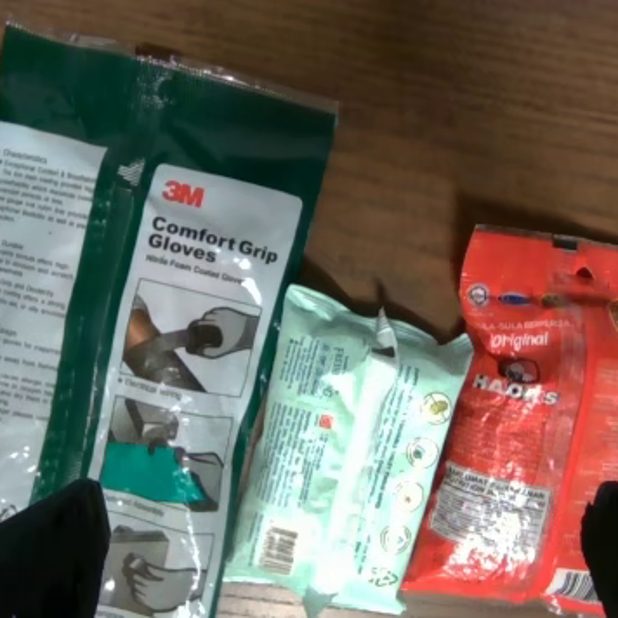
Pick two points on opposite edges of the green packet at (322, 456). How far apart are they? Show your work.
True size ≈ 7.3 cm
Opposite edges: (259, 439), (432, 486)
Size in the image = √((432 - 259)² + (486 - 439)²) = 179 px
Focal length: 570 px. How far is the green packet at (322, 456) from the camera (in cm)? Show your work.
Depth = focal length × true size / size in the image = 570 × 7.3 / 179 = 23.2 cm
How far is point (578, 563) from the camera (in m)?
0.23
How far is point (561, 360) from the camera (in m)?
0.22
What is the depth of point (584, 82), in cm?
25.6
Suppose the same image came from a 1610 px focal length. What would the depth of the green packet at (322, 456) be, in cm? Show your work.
Depth = focal length × true size / size in the image = 1610 × 7.3 / 179 = 65.7 cm
